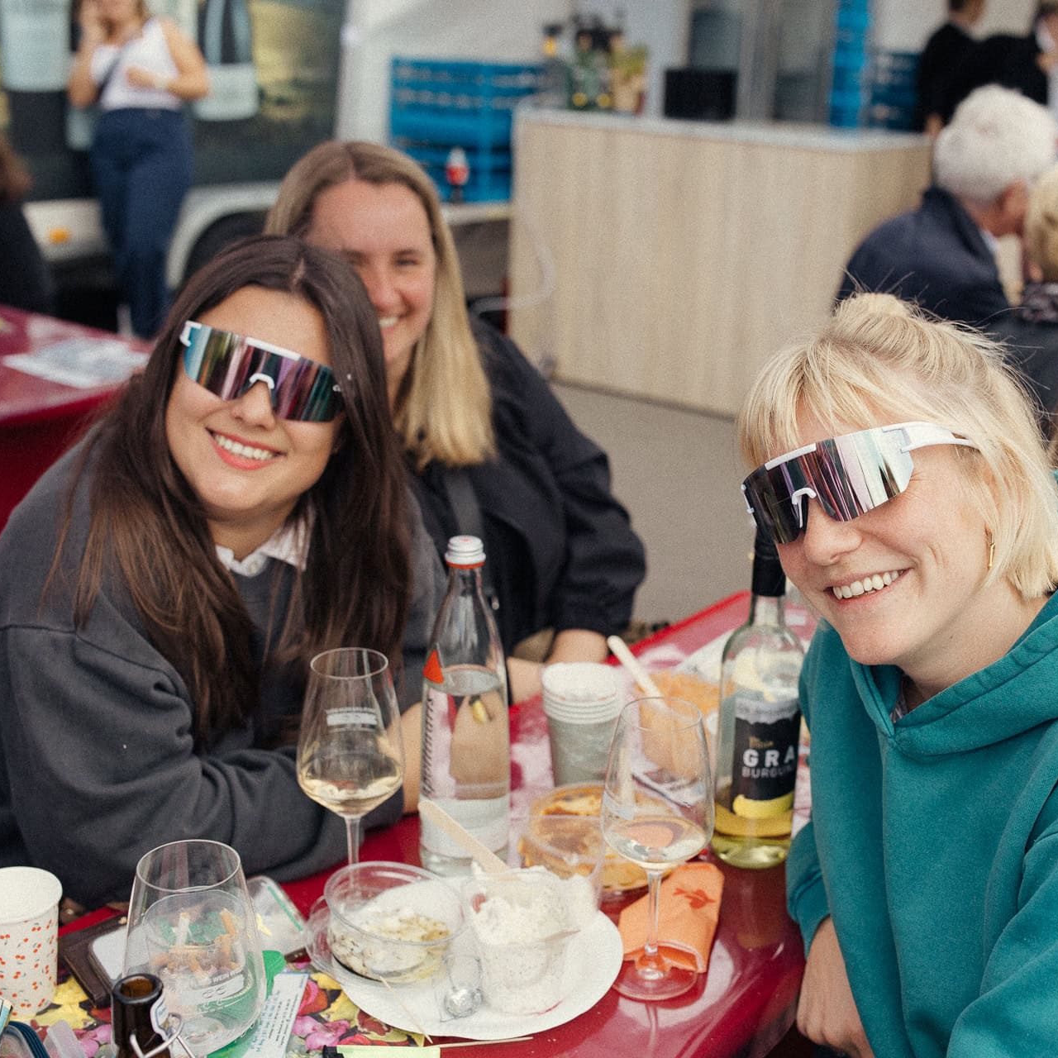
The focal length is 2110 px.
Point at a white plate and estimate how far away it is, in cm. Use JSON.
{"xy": [485, 1020], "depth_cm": 155.6}
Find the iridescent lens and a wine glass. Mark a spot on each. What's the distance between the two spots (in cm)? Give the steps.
Iridescent lens: pixel (256, 367), depth ≈ 180.0 cm
Wine glass: pixel (658, 816), depth ≈ 161.0 cm
Gap across the image ≈ 49.1 cm
Depth gap = 180.0 - 161.0 = 19.0 cm
Straight-line distance = √(gap across the image² + depth gap²) = √(49.1² + 19.0²) = 52.6 cm
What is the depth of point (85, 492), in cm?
179.7
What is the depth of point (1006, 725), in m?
1.535
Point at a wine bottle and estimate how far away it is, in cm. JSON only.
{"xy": [758, 724], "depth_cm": 176.5}
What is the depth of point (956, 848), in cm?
157.6
